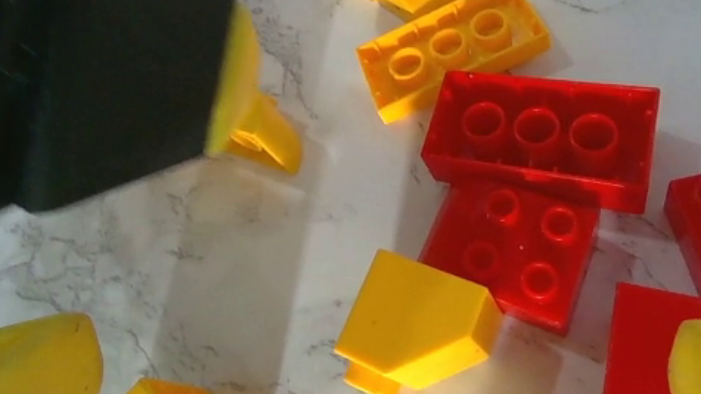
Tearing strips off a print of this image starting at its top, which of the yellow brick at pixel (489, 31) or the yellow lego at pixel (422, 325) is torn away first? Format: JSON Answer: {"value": "the yellow brick"}
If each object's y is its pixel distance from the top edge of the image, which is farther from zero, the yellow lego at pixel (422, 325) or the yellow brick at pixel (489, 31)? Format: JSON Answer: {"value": "the yellow lego"}
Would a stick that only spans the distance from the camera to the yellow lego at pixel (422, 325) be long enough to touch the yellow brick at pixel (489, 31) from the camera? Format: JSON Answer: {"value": "no"}
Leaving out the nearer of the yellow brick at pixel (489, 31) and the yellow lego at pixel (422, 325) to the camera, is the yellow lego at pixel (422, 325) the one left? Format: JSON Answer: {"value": "no"}
